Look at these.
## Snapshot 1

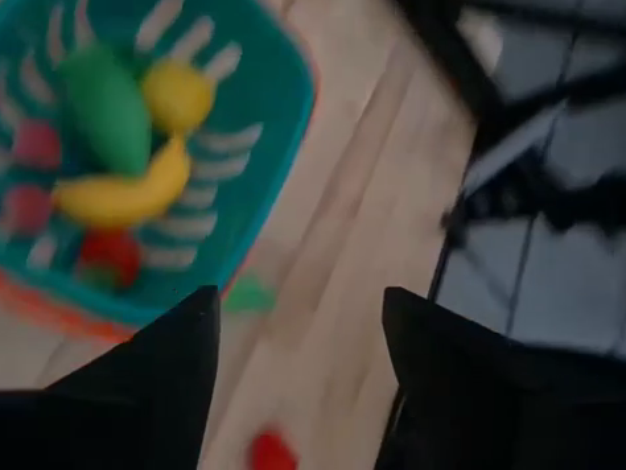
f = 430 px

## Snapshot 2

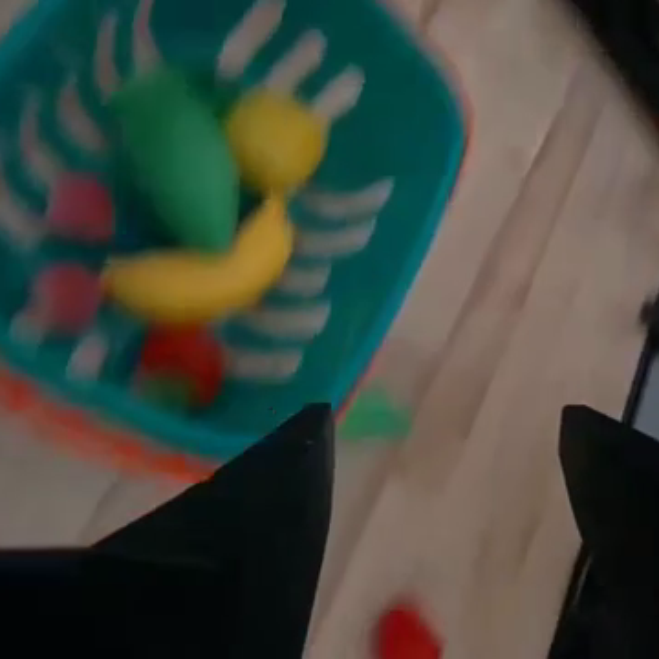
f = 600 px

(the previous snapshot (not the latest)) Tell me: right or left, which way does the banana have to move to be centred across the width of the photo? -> Right
